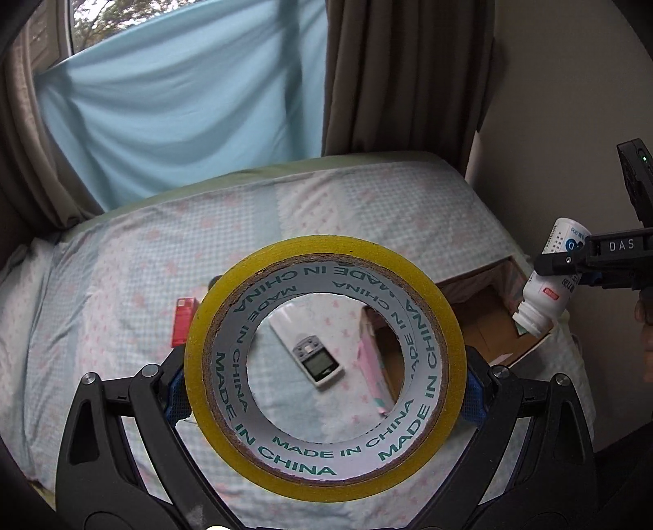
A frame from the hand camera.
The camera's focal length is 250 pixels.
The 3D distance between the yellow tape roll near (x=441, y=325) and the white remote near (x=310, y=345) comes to 374 mm.
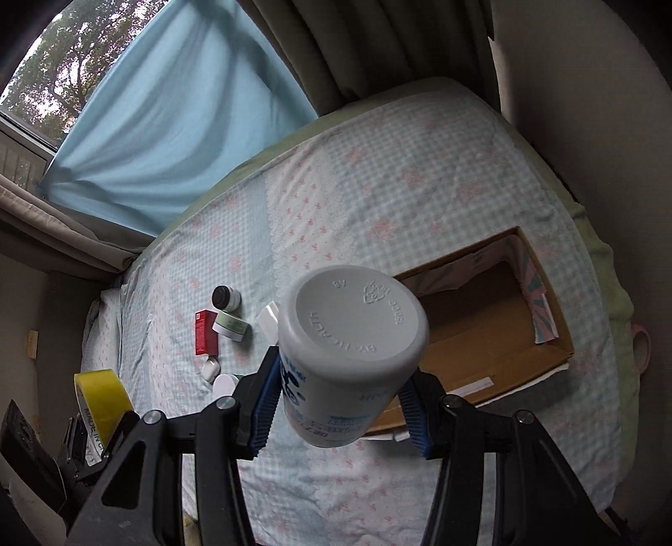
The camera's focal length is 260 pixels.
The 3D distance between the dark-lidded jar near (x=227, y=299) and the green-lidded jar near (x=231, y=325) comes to 66 mm.
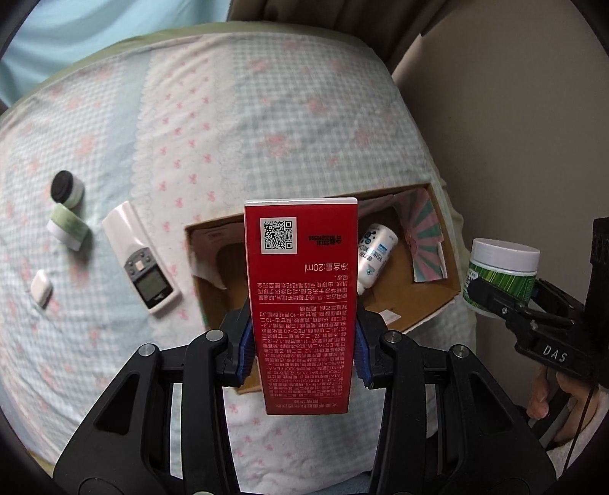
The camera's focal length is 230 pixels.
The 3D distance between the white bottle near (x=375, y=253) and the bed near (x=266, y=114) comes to 282 mm.
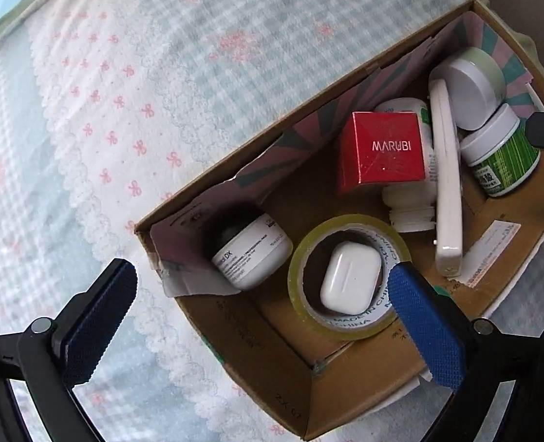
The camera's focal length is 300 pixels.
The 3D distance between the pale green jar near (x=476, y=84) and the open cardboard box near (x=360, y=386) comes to 233 mm.
